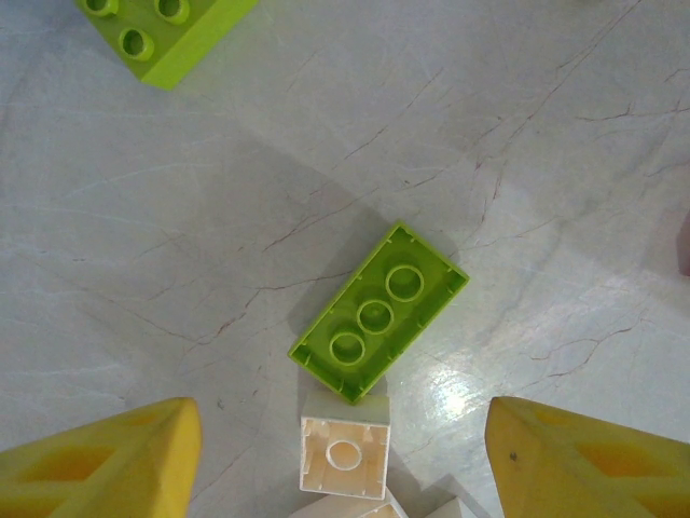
[INFO] approx. length of the green lego at (394, 296) (cm): 6.2
[INFO] distance camera to the green lego at (394, 296) (cm): 14.6
[INFO] width of the green lego at (394, 296) in scene (cm): 3.1
